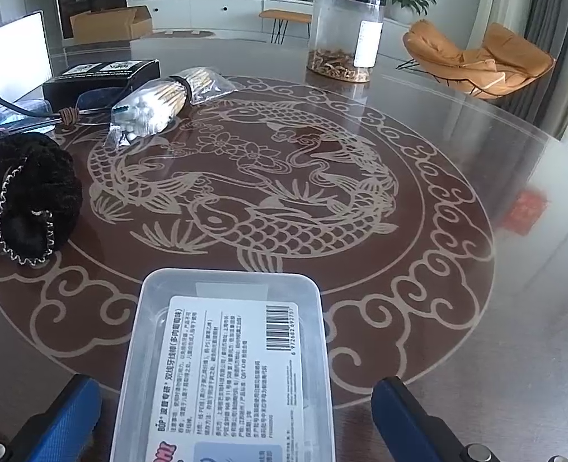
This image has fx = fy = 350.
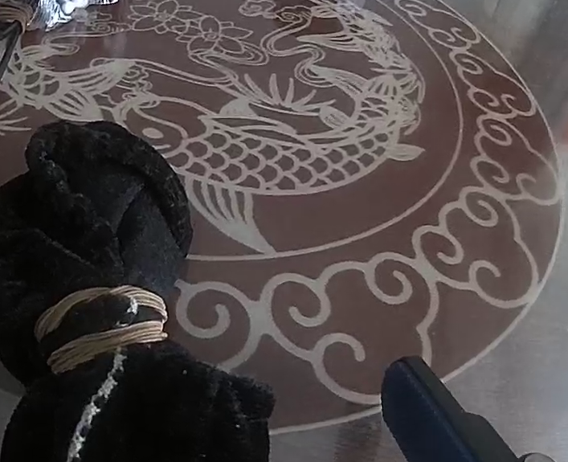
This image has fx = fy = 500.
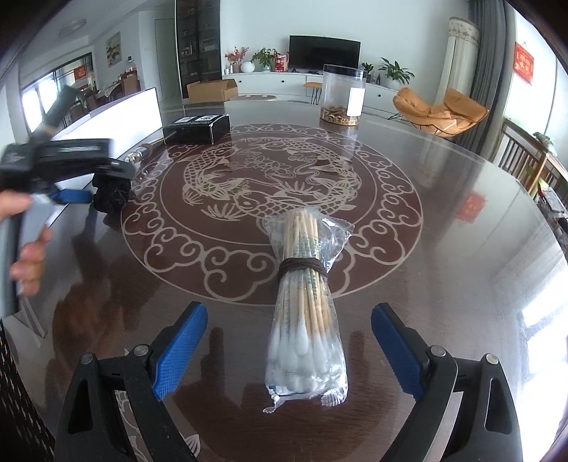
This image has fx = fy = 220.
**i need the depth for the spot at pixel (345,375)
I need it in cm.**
8.1 centimeters

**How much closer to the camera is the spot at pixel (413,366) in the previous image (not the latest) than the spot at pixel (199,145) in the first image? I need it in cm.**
12.0 centimeters

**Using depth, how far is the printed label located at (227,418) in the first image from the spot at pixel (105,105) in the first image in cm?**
24.3 centimeters

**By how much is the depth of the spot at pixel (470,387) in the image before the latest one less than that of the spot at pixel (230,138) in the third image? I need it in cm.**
17.3 centimeters

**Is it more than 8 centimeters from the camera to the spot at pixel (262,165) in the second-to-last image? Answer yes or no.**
Yes

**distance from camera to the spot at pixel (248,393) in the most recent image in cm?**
9.7 centimeters

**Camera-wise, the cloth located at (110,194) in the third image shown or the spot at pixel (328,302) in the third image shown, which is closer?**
The spot at pixel (328,302) in the third image shown

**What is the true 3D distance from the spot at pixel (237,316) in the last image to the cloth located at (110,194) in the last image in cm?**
19.1 centimeters

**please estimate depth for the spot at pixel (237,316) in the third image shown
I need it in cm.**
12.8 centimeters

